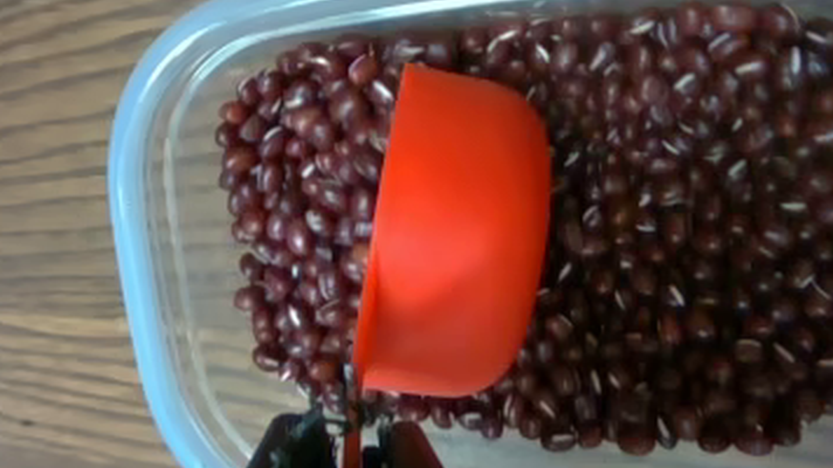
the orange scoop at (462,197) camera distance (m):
0.125
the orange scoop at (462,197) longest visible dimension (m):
0.057
